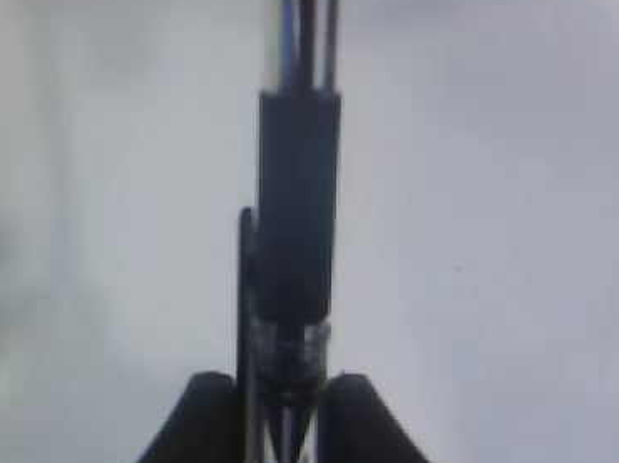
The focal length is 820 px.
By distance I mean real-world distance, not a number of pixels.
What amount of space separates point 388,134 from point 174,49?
0.302 feet

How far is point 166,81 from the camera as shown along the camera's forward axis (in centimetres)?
32.9

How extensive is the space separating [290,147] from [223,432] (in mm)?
36

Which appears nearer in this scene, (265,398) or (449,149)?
(265,398)

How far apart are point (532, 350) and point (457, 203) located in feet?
0.216

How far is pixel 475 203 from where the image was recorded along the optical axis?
32.5 cm

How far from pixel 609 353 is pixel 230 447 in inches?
10.29

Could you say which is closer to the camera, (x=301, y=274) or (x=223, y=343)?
(x=301, y=274)

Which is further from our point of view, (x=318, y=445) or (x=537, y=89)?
(x=537, y=89)

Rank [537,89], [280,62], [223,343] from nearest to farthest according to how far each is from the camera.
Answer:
1. [280,62]
2. [537,89]
3. [223,343]

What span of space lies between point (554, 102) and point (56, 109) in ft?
0.649

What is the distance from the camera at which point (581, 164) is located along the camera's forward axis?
0.319 metres

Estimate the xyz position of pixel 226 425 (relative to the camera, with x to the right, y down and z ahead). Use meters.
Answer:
(-0.010, 0.024, 0.103)

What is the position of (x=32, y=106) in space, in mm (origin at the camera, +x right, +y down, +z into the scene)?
(-115, -52, 336)

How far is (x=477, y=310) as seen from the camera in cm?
33.2

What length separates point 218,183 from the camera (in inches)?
13.13

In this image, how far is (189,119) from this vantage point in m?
0.330

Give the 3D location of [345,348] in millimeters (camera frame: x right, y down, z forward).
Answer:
(15, 48, 339)

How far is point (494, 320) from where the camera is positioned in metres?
0.332

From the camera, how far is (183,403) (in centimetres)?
10.7

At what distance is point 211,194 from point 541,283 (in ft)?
0.443

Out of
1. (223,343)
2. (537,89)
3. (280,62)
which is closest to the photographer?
(280,62)

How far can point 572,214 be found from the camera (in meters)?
0.322
